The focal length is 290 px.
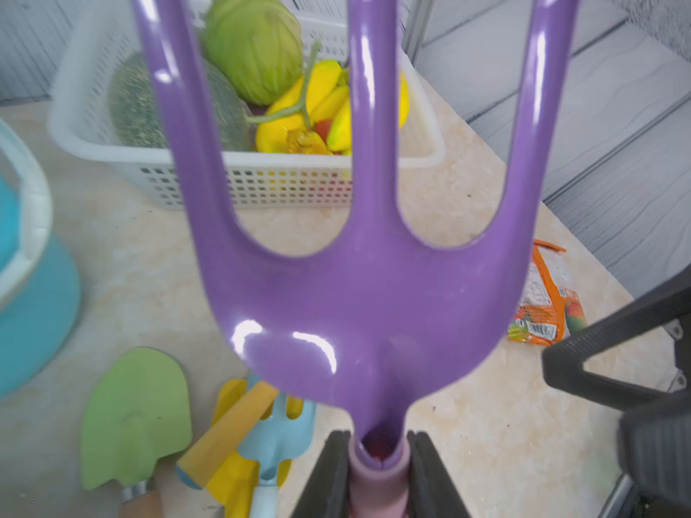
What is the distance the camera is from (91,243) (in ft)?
0.97

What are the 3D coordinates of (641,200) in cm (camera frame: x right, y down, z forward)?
(46.9, -8.8, 42.4)

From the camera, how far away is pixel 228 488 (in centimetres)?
21.2

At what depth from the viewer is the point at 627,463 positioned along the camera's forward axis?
0.06 meters

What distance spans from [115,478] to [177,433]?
0.135 feet

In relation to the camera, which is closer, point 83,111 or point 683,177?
point 83,111

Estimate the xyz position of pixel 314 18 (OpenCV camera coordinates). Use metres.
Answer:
(-0.039, -0.304, 0.411)

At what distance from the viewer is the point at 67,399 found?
0.23 metres

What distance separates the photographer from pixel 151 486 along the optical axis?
211mm

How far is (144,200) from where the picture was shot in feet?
1.08

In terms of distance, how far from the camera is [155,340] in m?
0.27

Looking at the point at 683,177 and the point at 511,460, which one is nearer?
the point at 511,460

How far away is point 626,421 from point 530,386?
306 mm

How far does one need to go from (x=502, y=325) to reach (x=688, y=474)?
1.86 inches

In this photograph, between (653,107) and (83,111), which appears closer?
(83,111)

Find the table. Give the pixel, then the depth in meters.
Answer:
(146, 269), 0.295 meters

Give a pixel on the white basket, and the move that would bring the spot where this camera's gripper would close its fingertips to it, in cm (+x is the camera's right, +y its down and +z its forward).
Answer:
[80, 144], offset (-19.9, -13.2, 13.7)

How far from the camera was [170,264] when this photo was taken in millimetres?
301

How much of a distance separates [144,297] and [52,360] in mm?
71
